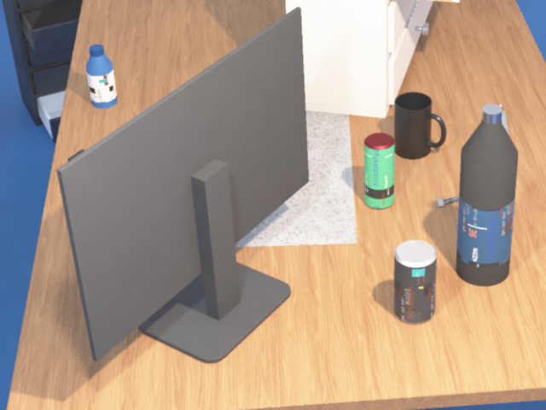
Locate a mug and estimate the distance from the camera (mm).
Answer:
[415, 125], 2233 mm

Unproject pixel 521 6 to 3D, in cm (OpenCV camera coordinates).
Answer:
(85.0, -67.8, 410.9)

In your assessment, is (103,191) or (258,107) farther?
(258,107)

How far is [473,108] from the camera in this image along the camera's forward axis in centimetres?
241.4

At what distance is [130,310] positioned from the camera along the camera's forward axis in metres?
1.754

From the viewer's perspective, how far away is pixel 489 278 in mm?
1954

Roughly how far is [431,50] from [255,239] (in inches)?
29.64

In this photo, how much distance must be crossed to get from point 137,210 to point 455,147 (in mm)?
824

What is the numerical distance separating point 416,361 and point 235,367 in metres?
0.277

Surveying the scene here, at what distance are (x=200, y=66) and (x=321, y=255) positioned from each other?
72.6 cm

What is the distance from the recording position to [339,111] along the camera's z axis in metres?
2.423

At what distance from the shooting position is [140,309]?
1773 mm

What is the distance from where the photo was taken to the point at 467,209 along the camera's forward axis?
1.895 meters

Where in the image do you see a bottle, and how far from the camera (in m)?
(486, 202), 1.866 m

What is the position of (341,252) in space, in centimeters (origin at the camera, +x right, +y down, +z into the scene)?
(11.8, 8.1, 205.8)

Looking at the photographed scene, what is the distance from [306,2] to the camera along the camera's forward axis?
230.1cm

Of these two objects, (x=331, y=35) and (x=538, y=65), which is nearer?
(x=331, y=35)

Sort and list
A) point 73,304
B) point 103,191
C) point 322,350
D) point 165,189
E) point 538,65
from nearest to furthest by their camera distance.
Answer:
1. point 103,191
2. point 165,189
3. point 322,350
4. point 73,304
5. point 538,65

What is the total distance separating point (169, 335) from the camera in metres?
1.894
